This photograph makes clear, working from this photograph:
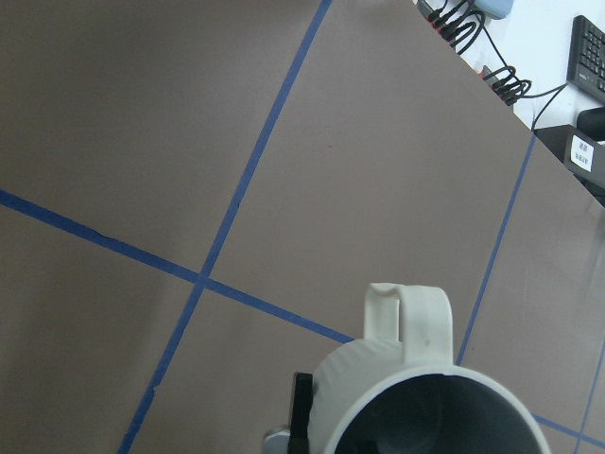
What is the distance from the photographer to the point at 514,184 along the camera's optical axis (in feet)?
2.176

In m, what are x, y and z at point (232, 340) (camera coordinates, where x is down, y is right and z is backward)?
(0.108, -0.069, -0.430)

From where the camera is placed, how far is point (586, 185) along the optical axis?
861 millimetres

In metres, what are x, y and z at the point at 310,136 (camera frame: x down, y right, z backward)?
(-0.099, 0.008, -0.468)

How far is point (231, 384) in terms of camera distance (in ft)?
1.415

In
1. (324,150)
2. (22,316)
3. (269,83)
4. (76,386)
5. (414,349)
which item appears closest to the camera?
(414,349)

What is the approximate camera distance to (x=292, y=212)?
1.512 feet

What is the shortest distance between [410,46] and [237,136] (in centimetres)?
26.2

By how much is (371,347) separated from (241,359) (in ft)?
0.936

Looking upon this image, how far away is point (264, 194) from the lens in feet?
1.452

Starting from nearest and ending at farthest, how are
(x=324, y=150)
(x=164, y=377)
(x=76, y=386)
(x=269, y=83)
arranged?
(x=76, y=386) < (x=164, y=377) < (x=269, y=83) < (x=324, y=150)

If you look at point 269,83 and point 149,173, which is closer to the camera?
point 149,173

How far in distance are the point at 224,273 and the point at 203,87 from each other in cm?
17.5

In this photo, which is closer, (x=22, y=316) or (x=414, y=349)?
(x=414, y=349)

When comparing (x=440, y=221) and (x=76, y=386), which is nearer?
(x=76, y=386)

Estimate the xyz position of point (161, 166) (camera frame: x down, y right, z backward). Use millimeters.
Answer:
(-55, -125, -388)

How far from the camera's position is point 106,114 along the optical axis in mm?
363

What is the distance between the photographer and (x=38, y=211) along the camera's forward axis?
0.340 m

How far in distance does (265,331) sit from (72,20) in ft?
1.059

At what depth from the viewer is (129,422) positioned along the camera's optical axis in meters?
0.382

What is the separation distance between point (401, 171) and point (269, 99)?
0.192m

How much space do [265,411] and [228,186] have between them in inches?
9.19

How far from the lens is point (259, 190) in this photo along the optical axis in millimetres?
439
